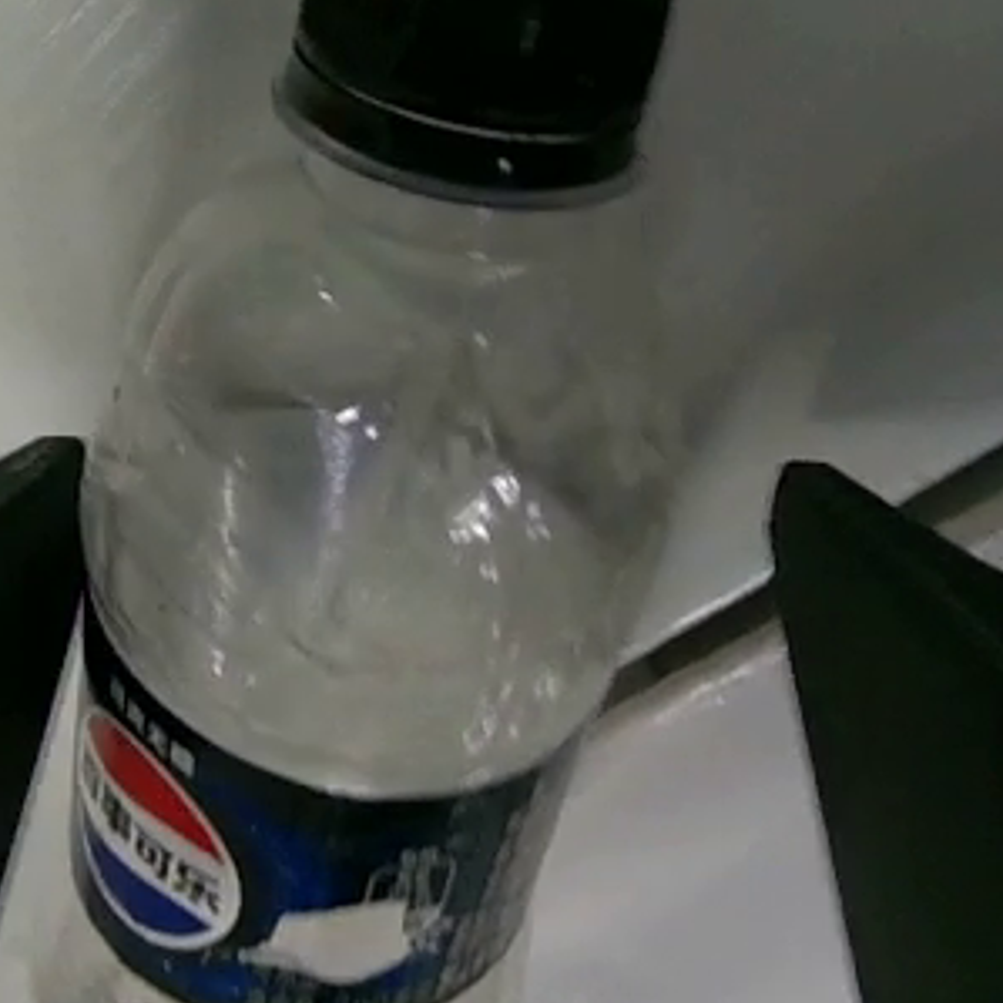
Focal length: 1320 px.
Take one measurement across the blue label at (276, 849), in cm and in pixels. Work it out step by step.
Actual size ≈ 5.0 cm
Endpoints: (77, 789), (520, 923)
Size in pixels = √((520 − 77)² + (923 − 789)²) = 463 px
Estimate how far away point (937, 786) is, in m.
0.090
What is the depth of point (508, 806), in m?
0.128
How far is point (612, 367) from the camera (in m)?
0.139
